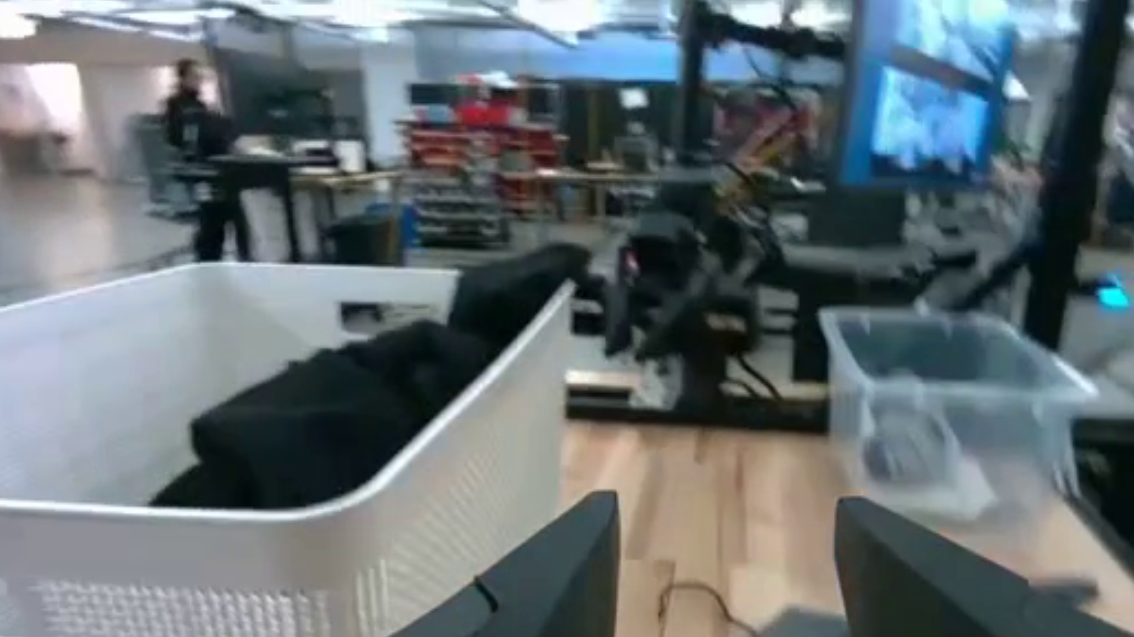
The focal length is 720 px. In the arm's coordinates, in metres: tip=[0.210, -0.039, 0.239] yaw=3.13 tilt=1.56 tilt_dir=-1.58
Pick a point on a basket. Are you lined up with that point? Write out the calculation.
Basket: at (102, 580)
Going straight down, the gripper lands: below the image
Error right in the image ≈ -0.168 m
Error up in the image ≈ 0.070 m
Image right, in the arm's axes = (cos(yaw), sin(yaw)) = (cos(3.13), sin(3.13)) = (-1.000, 0.012)
Image up, in the arm's axes = (-sin(yaw), cos(yaw)) = (-0.012, -1.000)
Move = error right · image right + error up · image up = -0.168 · (-1.000, 0.012) + 0.070 · (-0.012, -1.000) = (0.167, -0.072) m
New position = tip + move = (0.210, -0.039) + (0.167, -0.072) = (0.377, -0.111) m
Length of the move = √(0.167² + (-0.072)²) = 0.182 m
Lined up (within 0.02 m)? 0.182 ≥ 0.02, so no
